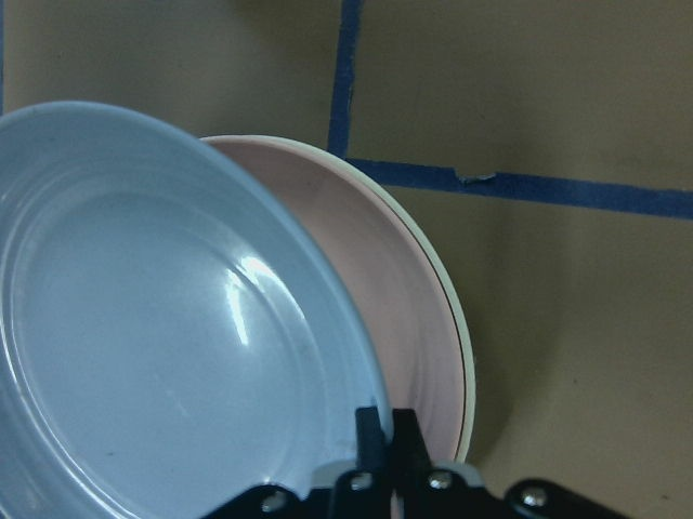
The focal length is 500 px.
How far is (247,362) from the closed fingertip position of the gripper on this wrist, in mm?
57

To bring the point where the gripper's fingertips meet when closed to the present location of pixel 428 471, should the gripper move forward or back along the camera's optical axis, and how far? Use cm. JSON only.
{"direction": "back", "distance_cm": 4.2}

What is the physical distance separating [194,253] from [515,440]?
0.149m

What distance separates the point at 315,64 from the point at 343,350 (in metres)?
0.134

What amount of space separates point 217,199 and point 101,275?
6.3cm

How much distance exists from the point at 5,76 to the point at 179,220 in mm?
227

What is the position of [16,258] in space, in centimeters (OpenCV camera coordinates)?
(-13.5, 0.1, 20.0)

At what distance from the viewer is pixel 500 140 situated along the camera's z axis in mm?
198

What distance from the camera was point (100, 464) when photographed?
0.691 ft

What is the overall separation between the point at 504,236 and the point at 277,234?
9.3 cm

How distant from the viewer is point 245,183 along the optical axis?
16.0cm

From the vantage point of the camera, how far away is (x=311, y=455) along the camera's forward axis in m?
0.178

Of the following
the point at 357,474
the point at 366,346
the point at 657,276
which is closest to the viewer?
the point at 357,474

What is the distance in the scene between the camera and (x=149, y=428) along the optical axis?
0.199 metres

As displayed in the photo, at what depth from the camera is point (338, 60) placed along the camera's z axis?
22.1cm

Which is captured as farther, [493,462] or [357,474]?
[493,462]

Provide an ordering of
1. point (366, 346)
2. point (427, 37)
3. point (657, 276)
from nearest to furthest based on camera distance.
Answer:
point (366, 346) < point (657, 276) < point (427, 37)

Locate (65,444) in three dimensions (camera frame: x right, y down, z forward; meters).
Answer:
(-0.123, 0.081, 0.214)

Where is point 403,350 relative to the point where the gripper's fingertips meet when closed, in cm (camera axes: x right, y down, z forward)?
(1.0, -2.0, 5.1)

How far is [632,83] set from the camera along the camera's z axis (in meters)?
0.178

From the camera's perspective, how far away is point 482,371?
0.209 metres

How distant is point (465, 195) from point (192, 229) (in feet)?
0.353

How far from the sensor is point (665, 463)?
7.35 inches

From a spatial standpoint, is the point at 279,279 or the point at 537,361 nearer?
the point at 279,279

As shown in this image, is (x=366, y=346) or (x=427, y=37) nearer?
(x=366, y=346)

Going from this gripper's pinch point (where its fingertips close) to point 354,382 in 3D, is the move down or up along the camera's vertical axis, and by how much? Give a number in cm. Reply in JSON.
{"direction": "up", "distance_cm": 1.9}

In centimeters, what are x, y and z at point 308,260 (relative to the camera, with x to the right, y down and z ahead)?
(-1.4, 0.1, 16.1)
